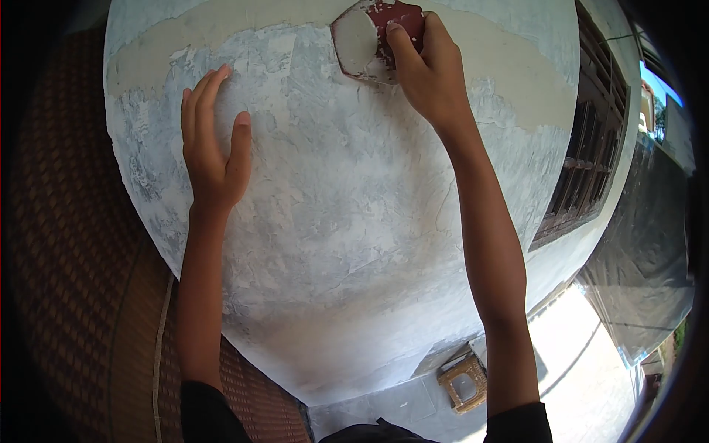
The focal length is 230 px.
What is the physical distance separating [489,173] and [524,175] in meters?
0.30

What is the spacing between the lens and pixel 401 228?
36.2cm

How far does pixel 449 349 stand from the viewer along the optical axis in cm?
100.1

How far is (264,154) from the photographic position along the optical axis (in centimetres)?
23.7

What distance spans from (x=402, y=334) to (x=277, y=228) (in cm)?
55.6

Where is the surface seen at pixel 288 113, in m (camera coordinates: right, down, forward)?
(-0.071, -0.123, 0.216)

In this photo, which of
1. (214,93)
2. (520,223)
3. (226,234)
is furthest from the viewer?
(520,223)

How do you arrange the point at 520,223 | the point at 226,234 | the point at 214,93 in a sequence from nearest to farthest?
1. the point at 214,93
2. the point at 226,234
3. the point at 520,223

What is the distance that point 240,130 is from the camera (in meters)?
0.17

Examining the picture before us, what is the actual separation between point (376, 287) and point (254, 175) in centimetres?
31.4

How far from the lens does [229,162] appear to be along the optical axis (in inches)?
7.12

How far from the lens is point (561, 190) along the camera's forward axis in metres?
0.54

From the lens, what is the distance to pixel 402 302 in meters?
0.51

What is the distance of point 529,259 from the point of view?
0.62 metres

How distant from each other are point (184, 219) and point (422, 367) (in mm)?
1358

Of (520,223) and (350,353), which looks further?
(350,353)

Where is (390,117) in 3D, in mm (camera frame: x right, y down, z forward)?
(45, -133, 250)

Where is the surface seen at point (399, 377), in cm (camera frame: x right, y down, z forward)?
(27.2, 89.1, 111.2)

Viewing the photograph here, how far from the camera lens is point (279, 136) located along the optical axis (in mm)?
230

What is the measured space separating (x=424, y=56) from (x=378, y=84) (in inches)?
3.34

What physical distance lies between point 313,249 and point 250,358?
1.495 ft
